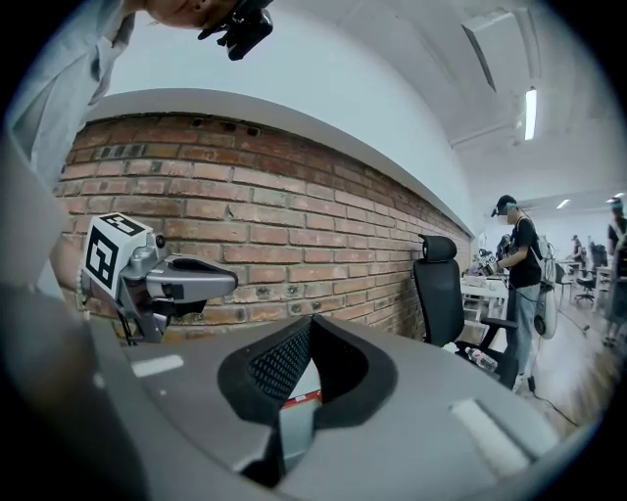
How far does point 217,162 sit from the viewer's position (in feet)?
1.183

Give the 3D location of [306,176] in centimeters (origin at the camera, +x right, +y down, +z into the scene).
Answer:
(-3.1, -24.8, 50.5)

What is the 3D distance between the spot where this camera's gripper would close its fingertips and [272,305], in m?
0.371

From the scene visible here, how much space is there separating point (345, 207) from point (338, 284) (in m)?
0.307

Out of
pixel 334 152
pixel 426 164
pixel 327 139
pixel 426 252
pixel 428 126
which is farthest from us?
pixel 428 126

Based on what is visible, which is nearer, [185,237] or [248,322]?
[185,237]

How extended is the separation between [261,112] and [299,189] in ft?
0.891

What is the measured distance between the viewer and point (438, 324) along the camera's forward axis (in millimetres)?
584

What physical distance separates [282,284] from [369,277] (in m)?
0.402

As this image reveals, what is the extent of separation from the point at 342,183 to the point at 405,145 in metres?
0.451

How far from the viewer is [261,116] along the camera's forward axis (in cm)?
34.7

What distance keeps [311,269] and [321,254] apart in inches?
2.60

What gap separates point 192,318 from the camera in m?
0.314

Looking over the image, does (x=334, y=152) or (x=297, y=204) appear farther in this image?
(x=334, y=152)

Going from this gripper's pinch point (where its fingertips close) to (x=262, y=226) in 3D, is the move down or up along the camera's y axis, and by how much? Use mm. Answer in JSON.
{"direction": "up", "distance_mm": 109}

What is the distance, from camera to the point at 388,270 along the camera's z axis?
718mm

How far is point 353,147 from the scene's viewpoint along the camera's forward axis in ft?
1.614

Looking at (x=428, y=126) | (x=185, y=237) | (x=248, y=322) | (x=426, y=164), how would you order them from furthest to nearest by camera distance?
(x=428, y=126) > (x=426, y=164) > (x=248, y=322) > (x=185, y=237)

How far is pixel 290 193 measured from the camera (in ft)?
1.559

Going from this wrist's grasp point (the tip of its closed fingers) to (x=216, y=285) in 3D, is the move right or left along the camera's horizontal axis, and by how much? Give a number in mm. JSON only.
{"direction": "left", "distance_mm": 112}

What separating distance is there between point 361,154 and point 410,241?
637 millimetres

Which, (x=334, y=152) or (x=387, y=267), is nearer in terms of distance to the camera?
(x=334, y=152)

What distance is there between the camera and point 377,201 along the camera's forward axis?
696mm

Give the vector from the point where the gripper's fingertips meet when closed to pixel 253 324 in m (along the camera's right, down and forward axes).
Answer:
(-0.178, 0.185, 0.289)

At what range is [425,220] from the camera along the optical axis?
3.295 ft

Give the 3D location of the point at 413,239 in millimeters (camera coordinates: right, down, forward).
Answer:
(659, -40, 877)

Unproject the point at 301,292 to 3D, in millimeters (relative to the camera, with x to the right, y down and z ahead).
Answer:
(-45, 156, 479)
